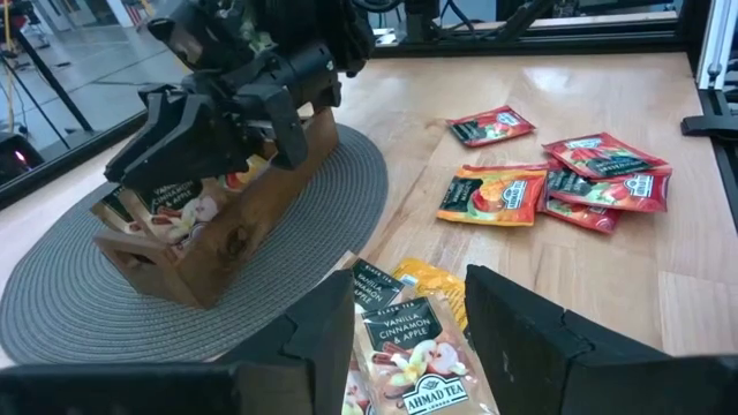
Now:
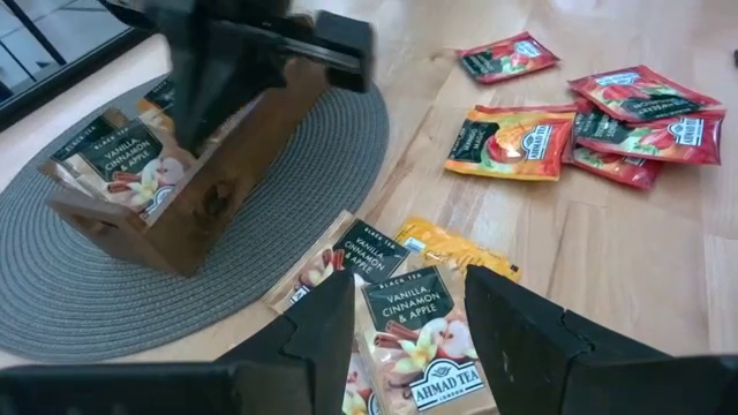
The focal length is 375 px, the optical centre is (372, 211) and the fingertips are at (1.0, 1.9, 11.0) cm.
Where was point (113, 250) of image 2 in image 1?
[143, 284]
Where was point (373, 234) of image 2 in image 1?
[372, 271]
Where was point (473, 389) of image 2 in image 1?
[458, 400]
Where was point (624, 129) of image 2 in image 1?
[588, 184]
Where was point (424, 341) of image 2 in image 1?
[416, 359]
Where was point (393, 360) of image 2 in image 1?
[388, 375]
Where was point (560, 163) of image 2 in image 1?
[535, 211]
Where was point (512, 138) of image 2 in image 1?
[494, 192]
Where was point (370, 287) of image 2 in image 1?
[369, 314]
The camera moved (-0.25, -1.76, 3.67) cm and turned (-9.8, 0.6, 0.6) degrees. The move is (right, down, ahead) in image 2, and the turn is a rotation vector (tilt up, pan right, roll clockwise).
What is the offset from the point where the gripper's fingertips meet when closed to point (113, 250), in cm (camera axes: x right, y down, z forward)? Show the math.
Same point in image 1: (143, 284)
Lens distortion: small
With the camera's turn undone = (143, 284) rotated by (9.8, -0.6, -0.6) degrees = (142, 222)
Parallax in x = 142 - 113 = 29 px
Pixels from centre = 142 - 372 = -230 px
Depth = (focal length * move right - pixels from centre * move ahead) / parallax = (375 * (-0.25) - (-230) * 3.67) / 29 = (-93.75 - (-844.1)) / 29 = 750.35 / 29 = 25.9 cm
Right of the camera: about -18.1 cm
Down from the camera: about 2.7 cm
Offset = (right, down, depth) - fingertips = (-18.1, 2.7, 25.9) - (1.0, 1.9, 11.0) = (-19.1, 0.8, 14.9) cm
Would closing now pinch that exact spot? no
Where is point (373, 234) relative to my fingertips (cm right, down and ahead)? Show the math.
Same point in image 1: (372, 271)
Lens distortion: small
With the camera's turn undone = (372, 271) rotated by (9.8, -0.6, -0.6) degrees = (368, 206)
Parallax in y = 206 - 234 = -28 px
Pixels from centre = 206 - 211 = -5 px
Depth = (focal length * move down - pixels from centre * move ahead) / parallax = (375 * (-1.76) - (-5) * 3.67) / (-28) = (-660 - (-18.35)) / (-28) = -641.65 / (-28) = 22.9 cm
Right of the camera = (x - centre x) * depth / focal length = (373 - 372) * 22.9 / 375 = 0.1 cm
Down from the camera = (y - centre y) * depth / focal length = (234 - 211) * 22.9 / 375 = 1.4 cm
Offset = (right, down, depth) - fingertips = (0.1, 1.4, 22.9) - (1.0, 1.9, 11.0) = (-0.9, -0.5, 11.9) cm
Would closing now pinch that exact spot? no
